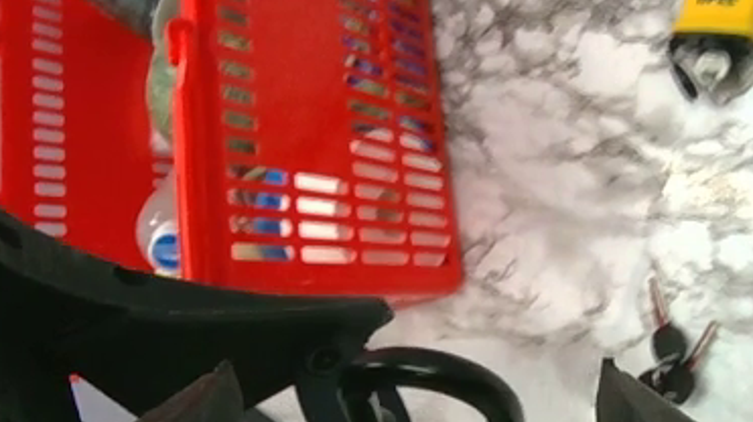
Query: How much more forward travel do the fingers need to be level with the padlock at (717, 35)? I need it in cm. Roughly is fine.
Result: Approximately 31 cm
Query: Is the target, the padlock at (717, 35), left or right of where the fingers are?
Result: Right
